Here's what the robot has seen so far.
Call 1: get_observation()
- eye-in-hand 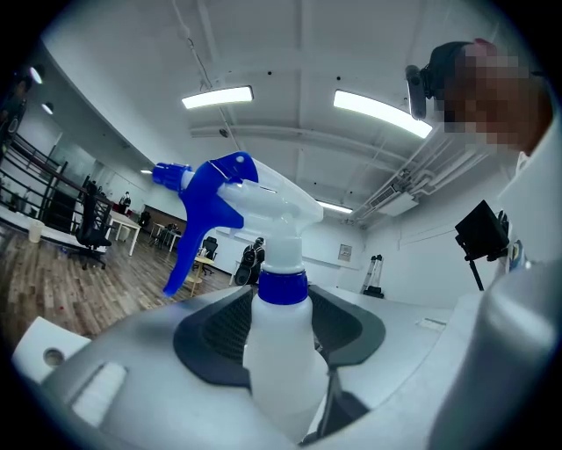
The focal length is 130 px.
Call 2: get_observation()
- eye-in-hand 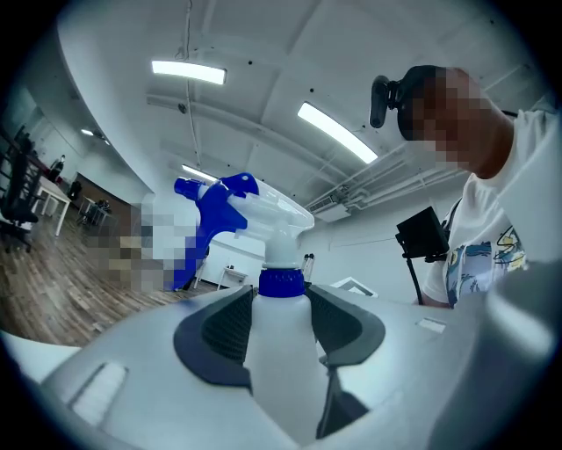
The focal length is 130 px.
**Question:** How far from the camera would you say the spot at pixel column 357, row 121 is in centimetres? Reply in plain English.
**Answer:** From the look of it, the spot at pixel column 357, row 121 is 161 centimetres from the camera.

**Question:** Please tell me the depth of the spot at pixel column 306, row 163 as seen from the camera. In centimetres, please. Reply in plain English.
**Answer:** Seen from the camera, the spot at pixel column 306, row 163 lies at a depth of 251 centimetres.

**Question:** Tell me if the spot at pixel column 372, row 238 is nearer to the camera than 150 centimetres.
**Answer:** No

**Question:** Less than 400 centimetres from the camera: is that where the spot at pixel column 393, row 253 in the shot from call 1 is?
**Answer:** Yes

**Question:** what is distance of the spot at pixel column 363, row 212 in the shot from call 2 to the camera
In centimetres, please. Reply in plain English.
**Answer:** The z-distance from the camera to the spot at pixel column 363, row 212 in the shot from call 2 is 286 centimetres.

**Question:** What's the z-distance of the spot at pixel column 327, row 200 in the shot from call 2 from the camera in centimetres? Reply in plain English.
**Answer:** Seen from the camera, the spot at pixel column 327, row 200 in the shot from call 2 lies at a depth of 285 centimetres.

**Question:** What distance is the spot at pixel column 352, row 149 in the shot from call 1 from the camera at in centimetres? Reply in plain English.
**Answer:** The estimated depth of the spot at pixel column 352, row 149 in the shot from call 1 from the camera is 211 centimetres.

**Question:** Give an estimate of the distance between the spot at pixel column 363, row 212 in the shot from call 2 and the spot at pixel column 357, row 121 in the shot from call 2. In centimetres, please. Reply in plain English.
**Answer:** The estimated distance from the spot at pixel column 357, row 121 in the shot from call 2 to the spot at pixel column 363, row 212 in the shot from call 2 is 200 centimetres.

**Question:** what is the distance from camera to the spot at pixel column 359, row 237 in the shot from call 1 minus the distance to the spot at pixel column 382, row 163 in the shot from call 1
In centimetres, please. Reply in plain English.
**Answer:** How much farther the spot at pixel column 359, row 237 in the shot from call 1 is than the spot at pixel column 382, row 163 in the shot from call 1 from the camera: 226 centimetres.

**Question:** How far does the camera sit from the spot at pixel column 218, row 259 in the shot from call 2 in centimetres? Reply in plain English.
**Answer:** The z-distance from the camera to the spot at pixel column 218, row 259 in the shot from call 2 is 390 centimetres.

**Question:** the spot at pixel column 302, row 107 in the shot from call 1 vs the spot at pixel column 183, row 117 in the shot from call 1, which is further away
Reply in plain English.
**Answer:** For the spot at pixel column 302, row 107 in the shot from call 1 versus the spot at pixel column 183, row 117 in the shot from call 1, the deeper object is the spot at pixel column 183, row 117 in the shot from call 1.

